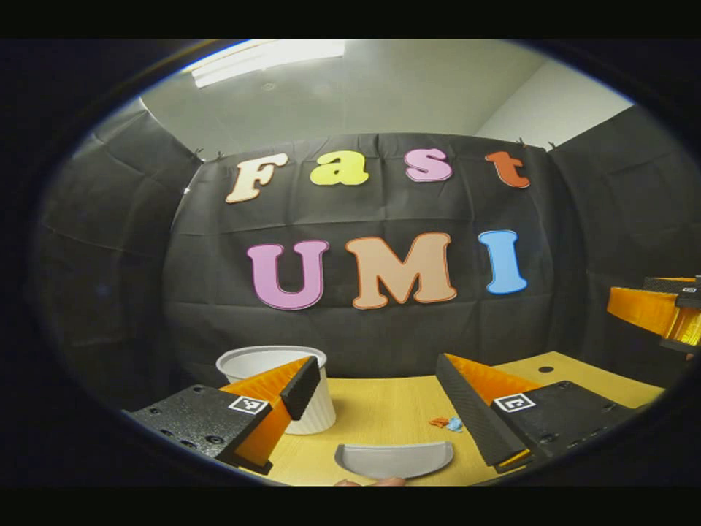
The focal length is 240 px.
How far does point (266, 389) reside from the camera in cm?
8.2

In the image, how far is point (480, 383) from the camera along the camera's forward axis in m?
0.076

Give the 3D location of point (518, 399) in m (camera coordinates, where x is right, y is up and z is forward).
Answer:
(0.055, -0.053, 0.049)

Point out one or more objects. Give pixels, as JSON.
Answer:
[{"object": "white ribbed garbage bin", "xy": [277, 363]}, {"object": "wooden desktop", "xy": [379, 413]}, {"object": "grey dustpan", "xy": [394, 459]}, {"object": "trash", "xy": [445, 421]}]

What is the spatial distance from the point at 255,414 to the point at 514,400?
0.087 m

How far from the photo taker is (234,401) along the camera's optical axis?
0.204ft

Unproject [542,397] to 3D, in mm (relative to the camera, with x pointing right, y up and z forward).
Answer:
(63, -53, 44)

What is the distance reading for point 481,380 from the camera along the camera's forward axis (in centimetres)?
7.7

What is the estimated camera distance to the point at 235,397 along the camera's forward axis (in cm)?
6.5

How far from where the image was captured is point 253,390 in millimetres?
79

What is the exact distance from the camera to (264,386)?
8.5cm

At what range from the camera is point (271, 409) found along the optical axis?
0.216ft
